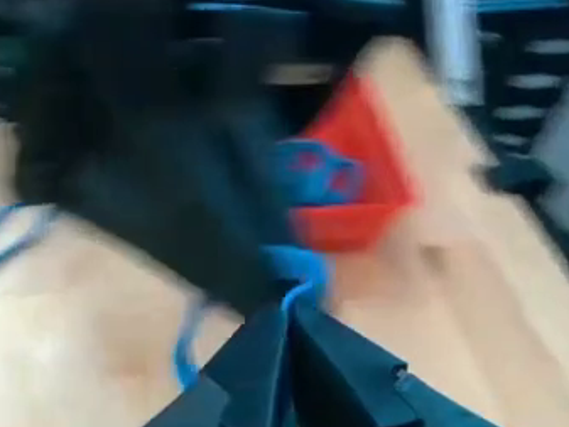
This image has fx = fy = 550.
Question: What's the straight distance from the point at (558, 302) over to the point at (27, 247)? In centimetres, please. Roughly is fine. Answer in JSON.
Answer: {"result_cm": 34}

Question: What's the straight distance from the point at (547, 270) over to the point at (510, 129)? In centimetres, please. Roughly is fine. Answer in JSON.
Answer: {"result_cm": 35}

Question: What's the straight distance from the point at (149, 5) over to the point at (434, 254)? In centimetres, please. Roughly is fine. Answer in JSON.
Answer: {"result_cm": 30}

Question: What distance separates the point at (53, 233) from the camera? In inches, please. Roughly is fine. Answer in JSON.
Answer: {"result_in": 14}

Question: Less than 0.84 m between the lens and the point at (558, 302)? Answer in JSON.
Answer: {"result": true}

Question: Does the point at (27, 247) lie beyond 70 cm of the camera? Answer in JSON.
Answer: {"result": false}

